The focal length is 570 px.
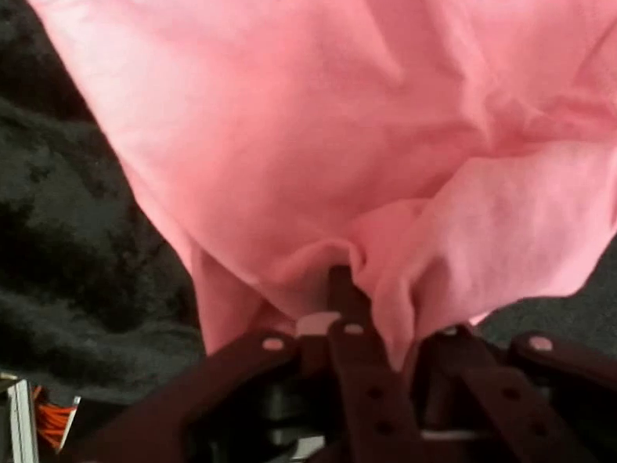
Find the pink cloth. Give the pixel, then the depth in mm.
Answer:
(306, 98), 180 mm

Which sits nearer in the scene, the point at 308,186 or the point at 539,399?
the point at 539,399

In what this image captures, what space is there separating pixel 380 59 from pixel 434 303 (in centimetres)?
8.4

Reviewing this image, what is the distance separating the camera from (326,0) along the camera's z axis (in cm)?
17.6

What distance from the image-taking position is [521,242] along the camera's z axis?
148 millimetres

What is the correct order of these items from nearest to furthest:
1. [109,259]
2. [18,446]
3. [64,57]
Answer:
[64,57], [109,259], [18,446]

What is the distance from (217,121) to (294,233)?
4.3 cm

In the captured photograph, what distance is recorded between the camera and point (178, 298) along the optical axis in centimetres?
23.2

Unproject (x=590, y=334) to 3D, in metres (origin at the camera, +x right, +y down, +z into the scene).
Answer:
(0.128, 0.047, 0.275)

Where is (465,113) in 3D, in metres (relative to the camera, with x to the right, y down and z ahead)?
(0.047, -0.035, 0.177)

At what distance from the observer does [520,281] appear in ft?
0.48

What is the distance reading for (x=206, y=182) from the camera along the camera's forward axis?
0.581 ft

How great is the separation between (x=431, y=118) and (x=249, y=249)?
0.226 ft

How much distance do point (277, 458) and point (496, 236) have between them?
0.07 metres

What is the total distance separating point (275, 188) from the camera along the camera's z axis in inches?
7.05

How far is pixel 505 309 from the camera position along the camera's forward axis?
0.26 meters

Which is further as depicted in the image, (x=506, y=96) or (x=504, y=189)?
(x=506, y=96)

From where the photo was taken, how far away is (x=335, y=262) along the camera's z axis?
0.17 m
